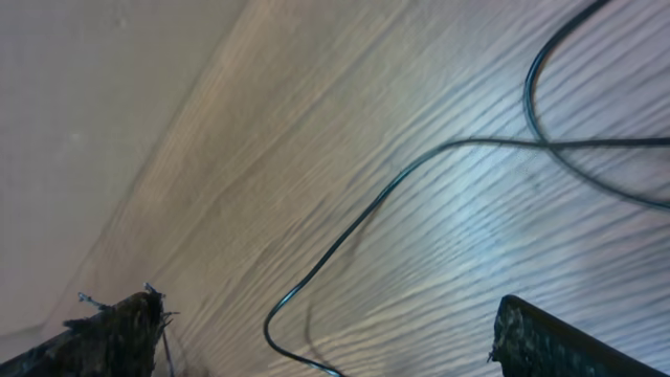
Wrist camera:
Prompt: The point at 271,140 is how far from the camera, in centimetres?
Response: Approx. 39.3cm

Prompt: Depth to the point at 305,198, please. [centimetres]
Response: Approx. 36.9cm

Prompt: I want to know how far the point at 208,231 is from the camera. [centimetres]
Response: Approx. 47.5cm

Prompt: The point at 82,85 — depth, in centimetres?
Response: Approx. 40.1cm

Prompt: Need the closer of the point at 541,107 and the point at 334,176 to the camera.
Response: The point at 541,107

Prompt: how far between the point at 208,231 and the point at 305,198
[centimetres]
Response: Approx. 18.6cm

